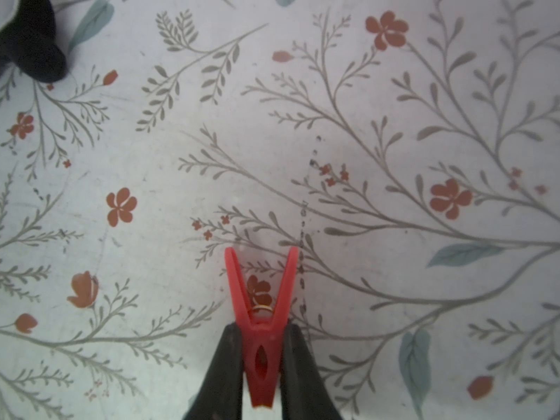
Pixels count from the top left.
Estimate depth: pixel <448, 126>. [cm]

~10.9 centimetres

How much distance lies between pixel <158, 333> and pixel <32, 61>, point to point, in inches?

~5.4 inches

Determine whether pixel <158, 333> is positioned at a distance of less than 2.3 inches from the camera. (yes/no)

No

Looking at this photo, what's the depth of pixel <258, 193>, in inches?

~4.2 inches

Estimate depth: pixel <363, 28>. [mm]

~114 millimetres

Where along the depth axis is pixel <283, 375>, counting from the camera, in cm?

~8.1 centimetres

